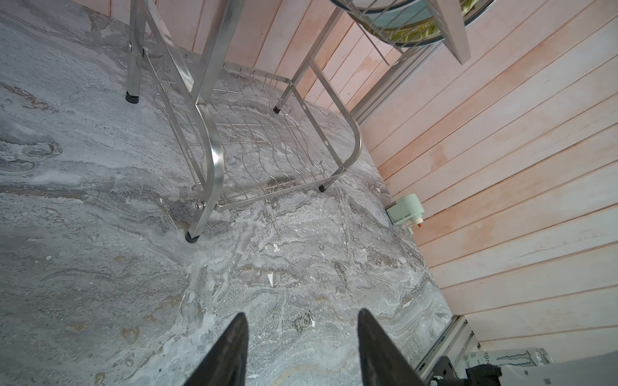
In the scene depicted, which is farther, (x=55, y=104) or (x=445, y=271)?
(x=445, y=271)

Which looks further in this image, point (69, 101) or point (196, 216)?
point (69, 101)

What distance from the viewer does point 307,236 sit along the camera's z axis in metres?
0.419

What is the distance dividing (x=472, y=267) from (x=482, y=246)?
0.066 metres

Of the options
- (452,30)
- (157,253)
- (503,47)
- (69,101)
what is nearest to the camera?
(452,30)

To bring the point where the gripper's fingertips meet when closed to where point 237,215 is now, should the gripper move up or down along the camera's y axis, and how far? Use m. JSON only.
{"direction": "up", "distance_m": 0.026}

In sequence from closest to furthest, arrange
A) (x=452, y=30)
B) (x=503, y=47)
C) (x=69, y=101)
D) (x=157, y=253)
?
(x=452, y=30) < (x=157, y=253) < (x=69, y=101) < (x=503, y=47)

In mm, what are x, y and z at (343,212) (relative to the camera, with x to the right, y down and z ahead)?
(98, 31, 530)

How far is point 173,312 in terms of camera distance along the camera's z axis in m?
0.242

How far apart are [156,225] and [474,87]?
2.819 feet

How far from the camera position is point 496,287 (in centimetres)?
60.5

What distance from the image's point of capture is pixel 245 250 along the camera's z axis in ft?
1.081

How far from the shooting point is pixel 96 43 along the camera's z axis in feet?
1.131

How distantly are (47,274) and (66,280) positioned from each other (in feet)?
0.048

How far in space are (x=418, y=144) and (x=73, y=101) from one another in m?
0.847

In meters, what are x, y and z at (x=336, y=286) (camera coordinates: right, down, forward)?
(0.063, 0.152, 0.404)

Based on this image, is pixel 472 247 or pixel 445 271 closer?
pixel 472 247

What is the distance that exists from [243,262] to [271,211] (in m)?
0.106

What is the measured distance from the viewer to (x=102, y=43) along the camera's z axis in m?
0.353

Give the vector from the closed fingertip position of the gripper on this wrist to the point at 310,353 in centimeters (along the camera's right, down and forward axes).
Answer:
(1.2, 15.8, 21.9)

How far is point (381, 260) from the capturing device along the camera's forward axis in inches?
20.86

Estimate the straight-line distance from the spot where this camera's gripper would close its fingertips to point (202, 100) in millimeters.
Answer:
197

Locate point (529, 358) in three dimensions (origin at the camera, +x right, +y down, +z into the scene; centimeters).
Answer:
(47.5, 31.1, 45.2)

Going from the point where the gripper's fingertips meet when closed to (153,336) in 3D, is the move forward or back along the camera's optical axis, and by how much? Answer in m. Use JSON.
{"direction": "forward", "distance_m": 0.129}

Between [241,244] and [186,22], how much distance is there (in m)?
0.460

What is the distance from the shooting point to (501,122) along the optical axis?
600mm

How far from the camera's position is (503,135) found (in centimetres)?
59.7
